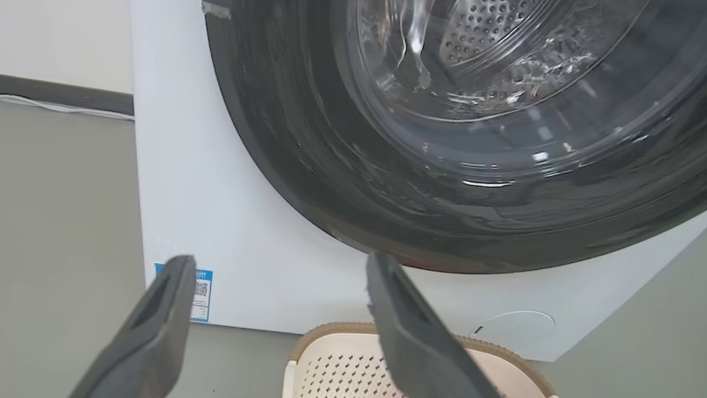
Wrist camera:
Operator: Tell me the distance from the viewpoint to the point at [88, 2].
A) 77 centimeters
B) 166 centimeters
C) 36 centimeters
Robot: A) 77 centimeters
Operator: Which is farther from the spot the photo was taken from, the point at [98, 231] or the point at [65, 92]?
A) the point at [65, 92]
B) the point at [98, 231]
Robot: A) the point at [65, 92]
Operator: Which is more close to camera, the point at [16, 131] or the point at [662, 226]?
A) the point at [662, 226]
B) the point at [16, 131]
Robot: A) the point at [662, 226]
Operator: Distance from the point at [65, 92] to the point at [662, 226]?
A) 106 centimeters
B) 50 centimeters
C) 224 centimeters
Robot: A) 106 centimeters
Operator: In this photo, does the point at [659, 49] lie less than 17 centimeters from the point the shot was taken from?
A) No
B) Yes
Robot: A) No
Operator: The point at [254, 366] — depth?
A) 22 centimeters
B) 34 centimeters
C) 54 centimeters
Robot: C) 54 centimeters
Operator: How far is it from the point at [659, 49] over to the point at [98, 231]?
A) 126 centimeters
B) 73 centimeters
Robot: B) 73 centimeters
